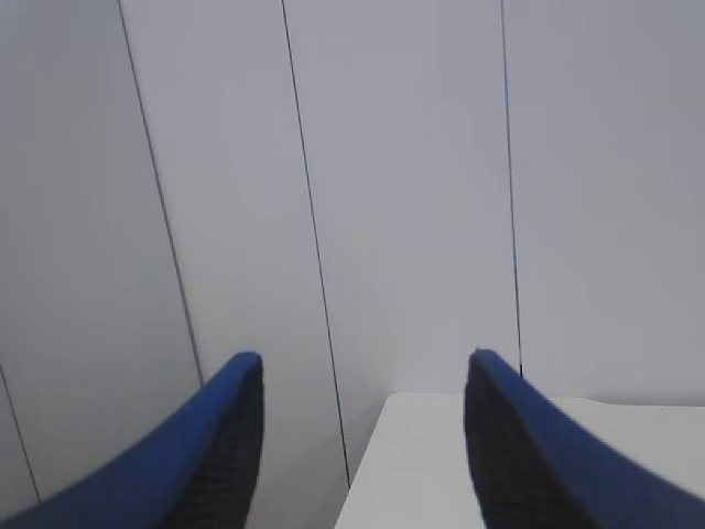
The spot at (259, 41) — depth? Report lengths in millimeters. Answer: 1062 mm
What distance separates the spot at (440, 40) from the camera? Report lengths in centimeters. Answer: 97.9 cm
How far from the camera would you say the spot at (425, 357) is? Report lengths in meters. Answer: 1.171 m
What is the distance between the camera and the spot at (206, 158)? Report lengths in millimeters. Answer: 1159 mm
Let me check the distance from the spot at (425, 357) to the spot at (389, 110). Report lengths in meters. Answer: 0.525 m
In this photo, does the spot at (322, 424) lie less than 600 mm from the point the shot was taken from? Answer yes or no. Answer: no
